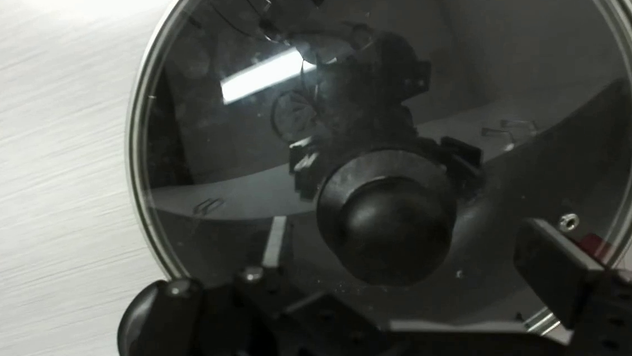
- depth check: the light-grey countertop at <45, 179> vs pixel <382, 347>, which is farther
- The light-grey countertop at <45, 179>
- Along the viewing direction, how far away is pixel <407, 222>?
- 5.9 inches
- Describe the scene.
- A round, shiny glass lid with a metal rim and a black knob fills most of the view, over a pale surface. The glass reflects a bright ceiling light and dark equipment above it. Black gripper parts show along the bottom edge.
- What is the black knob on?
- The black knob is on the round glass lid.
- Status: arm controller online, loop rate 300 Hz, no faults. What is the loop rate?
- The loop rate is 300 Hz.
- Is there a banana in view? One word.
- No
